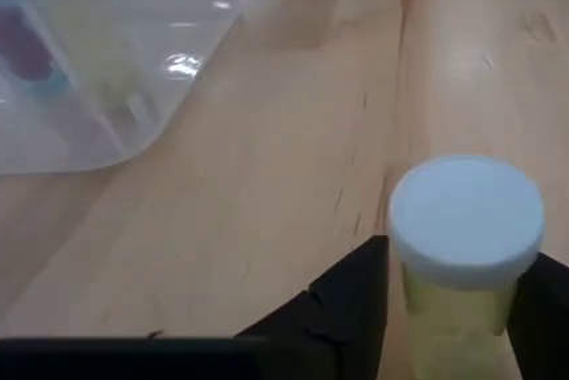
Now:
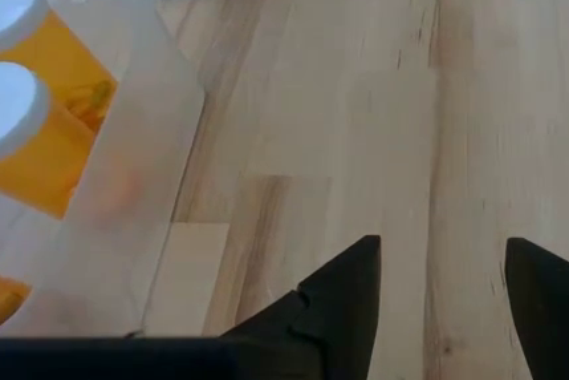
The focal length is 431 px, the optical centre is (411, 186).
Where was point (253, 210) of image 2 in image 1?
out of view
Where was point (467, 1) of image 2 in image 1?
hidden
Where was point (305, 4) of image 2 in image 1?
[171, 196]
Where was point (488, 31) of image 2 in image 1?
hidden
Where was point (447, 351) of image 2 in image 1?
out of view
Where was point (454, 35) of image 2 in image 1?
hidden
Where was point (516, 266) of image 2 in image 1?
on the gripper
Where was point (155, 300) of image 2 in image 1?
out of view
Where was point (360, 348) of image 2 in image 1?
on the gripper
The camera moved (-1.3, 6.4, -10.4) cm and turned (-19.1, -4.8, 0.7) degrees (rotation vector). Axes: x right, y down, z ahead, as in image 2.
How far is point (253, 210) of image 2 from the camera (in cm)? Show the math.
Match in image 1: out of view, so can't triangulate
Depth: about 21.0 cm
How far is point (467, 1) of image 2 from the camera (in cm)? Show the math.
Match in image 1: hidden, so can't triangulate
Depth: about 25.8 cm
